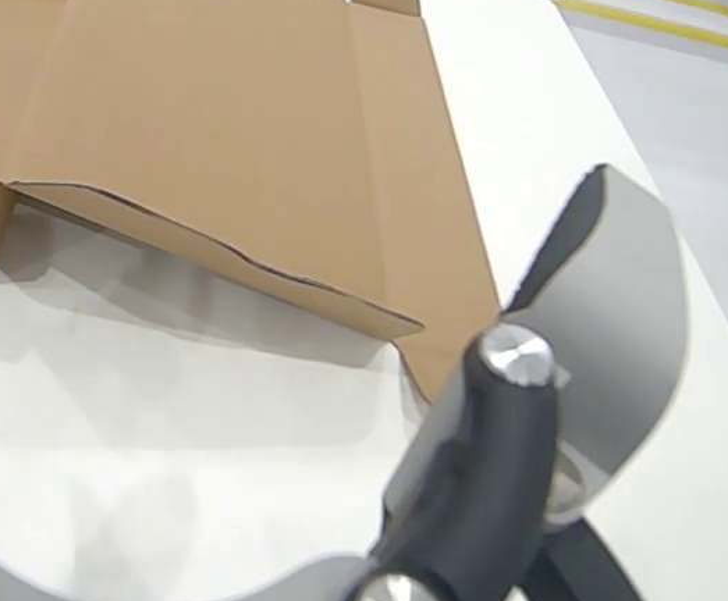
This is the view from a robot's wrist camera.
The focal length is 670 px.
Question: From the camera, how far is the point at (581, 372)? No need to be exact.
Answer: Its depth is about 10 centimetres.

Question: Estimate the distance that separates the point at (501, 448) and the point at (159, 379). No need to be exact.
Answer: Best guess: 24 centimetres.

Question: Okay, the point at (613, 22) versus the point at (501, 448): which one's closer to the camera?
Answer: The point at (501, 448) is in front.

Question: How far is the point at (82, 440) from the point at (581, 372)? No need to be exact.
Answer: Straight line: 23 centimetres.

